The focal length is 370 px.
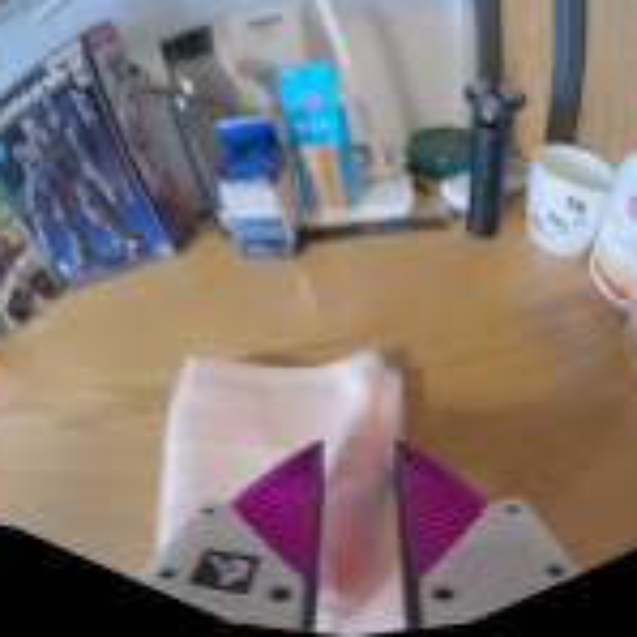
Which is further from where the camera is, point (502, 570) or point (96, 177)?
point (96, 177)

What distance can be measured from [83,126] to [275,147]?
212mm

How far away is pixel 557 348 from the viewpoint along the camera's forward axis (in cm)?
26.7

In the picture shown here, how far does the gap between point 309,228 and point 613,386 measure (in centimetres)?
35.0

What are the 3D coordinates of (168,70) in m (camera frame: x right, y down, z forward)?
(-0.162, -0.250, 0.299)

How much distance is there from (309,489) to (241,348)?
0.755 feet

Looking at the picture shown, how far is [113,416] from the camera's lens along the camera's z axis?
0.313 m

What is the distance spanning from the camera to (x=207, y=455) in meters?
0.221

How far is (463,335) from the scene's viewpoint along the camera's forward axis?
0.297 m

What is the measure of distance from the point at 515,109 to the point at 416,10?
28.6cm

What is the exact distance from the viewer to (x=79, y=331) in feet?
1.316

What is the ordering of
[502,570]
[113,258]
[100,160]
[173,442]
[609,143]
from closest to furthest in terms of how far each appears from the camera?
[502,570] < [173,442] < [609,143] < [100,160] < [113,258]

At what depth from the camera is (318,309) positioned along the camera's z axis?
34.8 centimetres

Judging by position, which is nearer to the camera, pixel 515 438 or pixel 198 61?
pixel 515 438

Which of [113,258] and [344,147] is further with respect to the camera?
[113,258]

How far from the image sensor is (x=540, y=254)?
337 mm

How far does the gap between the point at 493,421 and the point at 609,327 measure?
151mm

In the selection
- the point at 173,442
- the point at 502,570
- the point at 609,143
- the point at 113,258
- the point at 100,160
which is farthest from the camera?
the point at 113,258

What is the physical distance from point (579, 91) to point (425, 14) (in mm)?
256

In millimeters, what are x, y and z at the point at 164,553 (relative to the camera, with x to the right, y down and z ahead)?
(-43, 63, 78)

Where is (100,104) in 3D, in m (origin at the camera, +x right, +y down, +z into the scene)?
(-0.224, -0.206, 0.277)

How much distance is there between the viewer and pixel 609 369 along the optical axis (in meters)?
0.240

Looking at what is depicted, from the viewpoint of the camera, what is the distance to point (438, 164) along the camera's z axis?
1.397 feet
